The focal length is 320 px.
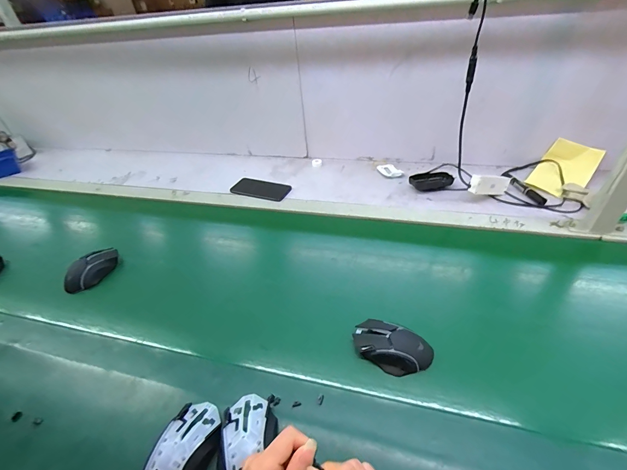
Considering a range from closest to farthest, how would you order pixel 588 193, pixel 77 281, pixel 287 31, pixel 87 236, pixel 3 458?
1. pixel 3 458
2. pixel 77 281
3. pixel 588 193
4. pixel 287 31
5. pixel 87 236

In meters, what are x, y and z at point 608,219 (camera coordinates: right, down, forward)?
(0.576, -0.030, 0.608)

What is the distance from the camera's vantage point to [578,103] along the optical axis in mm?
723

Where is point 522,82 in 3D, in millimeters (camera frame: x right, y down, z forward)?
(497, -362, 742)

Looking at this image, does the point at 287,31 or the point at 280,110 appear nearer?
the point at 287,31

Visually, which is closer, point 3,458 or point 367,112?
point 3,458

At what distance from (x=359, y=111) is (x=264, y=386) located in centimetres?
75.9

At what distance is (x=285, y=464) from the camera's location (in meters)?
0.288

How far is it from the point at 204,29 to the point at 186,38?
56mm

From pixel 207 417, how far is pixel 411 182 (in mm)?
672

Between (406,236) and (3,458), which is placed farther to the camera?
(406,236)

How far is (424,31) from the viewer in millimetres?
748

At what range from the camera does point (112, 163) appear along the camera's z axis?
3.474 ft

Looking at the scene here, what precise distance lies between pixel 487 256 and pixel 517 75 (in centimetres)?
43.2

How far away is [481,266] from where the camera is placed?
2.487 ft

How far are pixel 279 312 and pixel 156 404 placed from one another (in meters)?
0.459

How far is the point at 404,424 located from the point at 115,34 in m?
1.153

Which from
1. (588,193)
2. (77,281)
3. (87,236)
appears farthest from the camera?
(87,236)

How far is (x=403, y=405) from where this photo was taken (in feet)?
1.404

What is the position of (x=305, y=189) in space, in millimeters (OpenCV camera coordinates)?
(-22, -127, 875)

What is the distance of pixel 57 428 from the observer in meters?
0.451

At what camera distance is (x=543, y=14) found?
65.2cm

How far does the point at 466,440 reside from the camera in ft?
1.269
